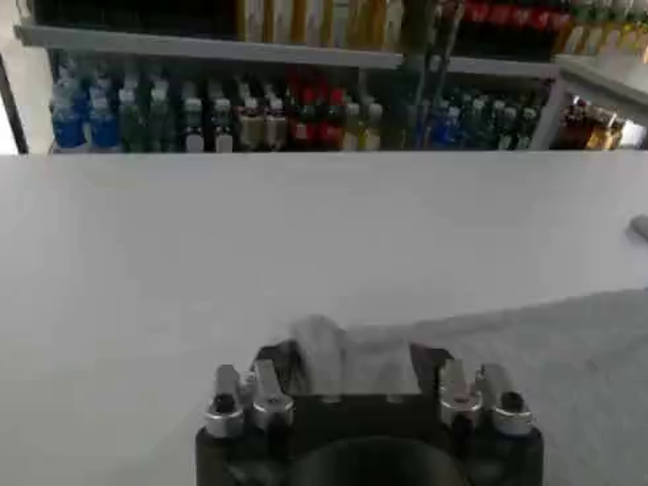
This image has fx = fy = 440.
camera range to the point at (322, 354): 9.0 inches
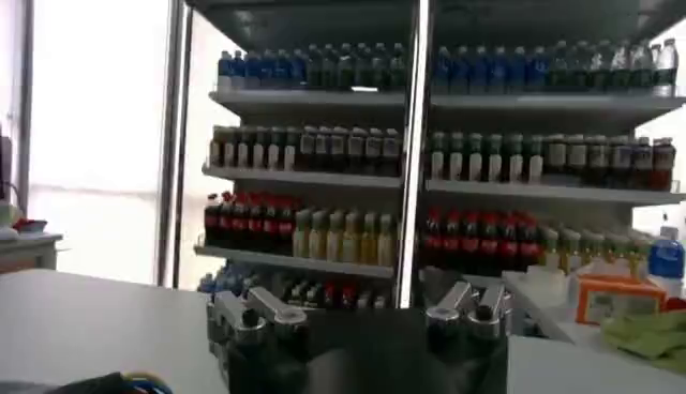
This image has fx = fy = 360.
camera range to the point at (59, 46): 97.7 inches
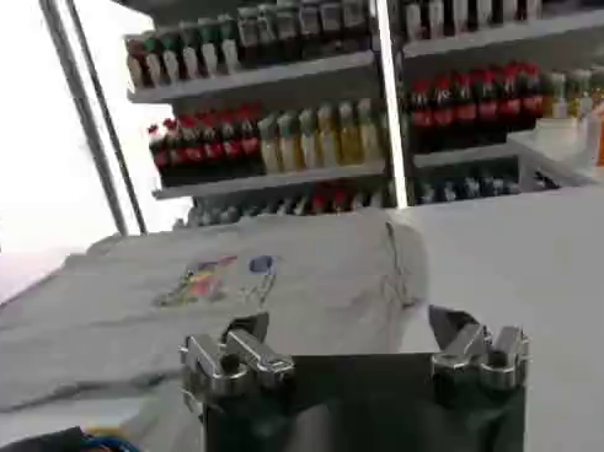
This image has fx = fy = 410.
camera range to the point at (552, 65): 57.9 inches
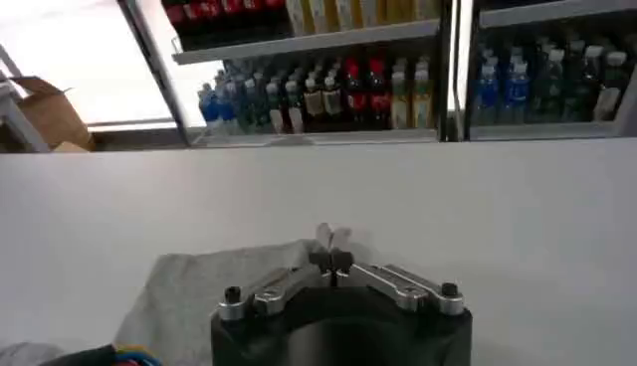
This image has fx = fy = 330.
camera range to the point at (262, 91): 46.6 inches
